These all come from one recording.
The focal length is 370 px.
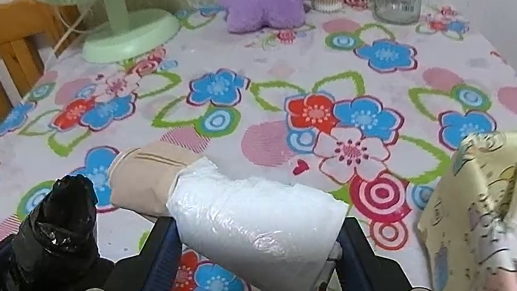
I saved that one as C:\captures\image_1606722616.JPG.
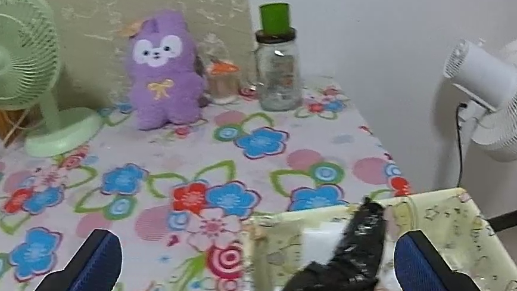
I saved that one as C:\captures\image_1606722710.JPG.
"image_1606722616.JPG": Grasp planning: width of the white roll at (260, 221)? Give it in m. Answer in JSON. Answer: {"answer_m": 0.032}
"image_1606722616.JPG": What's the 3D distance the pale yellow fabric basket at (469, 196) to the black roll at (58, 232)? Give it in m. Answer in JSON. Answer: {"answer_m": 0.179}
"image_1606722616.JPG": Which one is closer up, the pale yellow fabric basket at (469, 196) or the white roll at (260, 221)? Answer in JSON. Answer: {"answer": "white roll"}
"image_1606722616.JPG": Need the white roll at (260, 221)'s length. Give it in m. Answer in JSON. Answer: {"answer_m": 0.055}
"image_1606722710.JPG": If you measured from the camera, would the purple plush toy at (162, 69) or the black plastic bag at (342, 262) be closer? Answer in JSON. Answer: {"answer": "black plastic bag"}
